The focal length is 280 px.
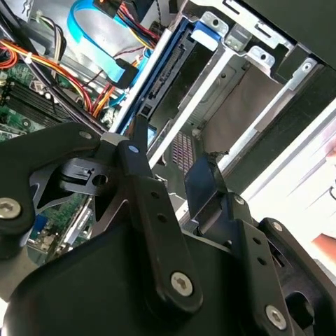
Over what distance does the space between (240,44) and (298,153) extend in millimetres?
256

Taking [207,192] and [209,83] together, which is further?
[209,83]

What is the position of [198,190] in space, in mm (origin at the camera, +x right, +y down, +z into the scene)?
(15, 11, 140)

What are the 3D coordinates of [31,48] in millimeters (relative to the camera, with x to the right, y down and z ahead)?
(-117, -103, 230)

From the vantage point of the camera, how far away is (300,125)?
17.5cm

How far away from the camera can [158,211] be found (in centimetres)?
8.3

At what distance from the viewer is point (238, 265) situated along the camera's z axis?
86 millimetres

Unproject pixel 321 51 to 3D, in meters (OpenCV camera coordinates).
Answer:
(0.083, -0.063, 0.154)

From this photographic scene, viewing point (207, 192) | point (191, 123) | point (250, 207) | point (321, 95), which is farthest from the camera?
point (250, 207)

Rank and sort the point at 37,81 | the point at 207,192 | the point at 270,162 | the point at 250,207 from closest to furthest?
the point at 207,192, the point at 270,162, the point at 37,81, the point at 250,207

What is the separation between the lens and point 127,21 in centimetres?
19.7

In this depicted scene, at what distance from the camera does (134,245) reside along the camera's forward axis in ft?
0.248

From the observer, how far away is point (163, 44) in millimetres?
178

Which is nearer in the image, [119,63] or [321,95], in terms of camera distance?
[119,63]

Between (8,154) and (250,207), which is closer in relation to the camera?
(8,154)

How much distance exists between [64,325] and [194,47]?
166mm

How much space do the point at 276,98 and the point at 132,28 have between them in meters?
0.114

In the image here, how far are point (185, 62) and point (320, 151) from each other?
0.282 m

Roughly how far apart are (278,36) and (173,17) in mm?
164

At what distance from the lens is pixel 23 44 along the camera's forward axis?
22.5 centimetres

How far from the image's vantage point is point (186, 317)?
6.0 centimetres

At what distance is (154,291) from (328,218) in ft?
1.481

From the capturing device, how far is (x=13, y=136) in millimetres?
349
